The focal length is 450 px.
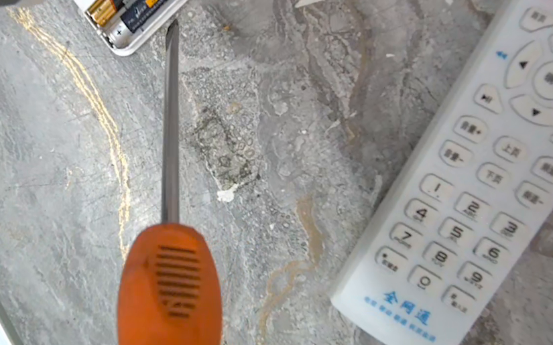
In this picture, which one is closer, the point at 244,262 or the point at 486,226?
the point at 486,226

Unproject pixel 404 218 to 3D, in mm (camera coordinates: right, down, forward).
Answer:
(46, 16, 196)

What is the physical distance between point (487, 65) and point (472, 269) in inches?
2.83

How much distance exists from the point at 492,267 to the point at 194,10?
0.155 m

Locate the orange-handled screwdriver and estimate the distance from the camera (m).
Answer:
(167,306), 0.085 m

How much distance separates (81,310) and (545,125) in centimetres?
21.9

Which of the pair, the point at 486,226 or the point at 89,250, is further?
the point at 89,250

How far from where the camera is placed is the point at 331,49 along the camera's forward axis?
20.4 cm

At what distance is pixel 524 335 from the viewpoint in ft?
0.746

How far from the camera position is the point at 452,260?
7.73 inches

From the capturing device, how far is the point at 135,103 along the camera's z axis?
0.680 feet

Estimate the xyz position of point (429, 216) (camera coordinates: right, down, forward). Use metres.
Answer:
(0.055, 0.015, 0.194)

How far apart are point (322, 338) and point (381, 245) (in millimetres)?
60

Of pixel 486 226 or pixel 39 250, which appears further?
pixel 39 250

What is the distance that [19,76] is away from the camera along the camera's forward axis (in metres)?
0.204

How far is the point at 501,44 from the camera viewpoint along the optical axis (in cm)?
18.6

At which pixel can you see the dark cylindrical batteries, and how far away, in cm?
[148,6], 19.1 cm

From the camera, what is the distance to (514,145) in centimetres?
19.0

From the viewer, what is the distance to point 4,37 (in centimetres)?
20.0
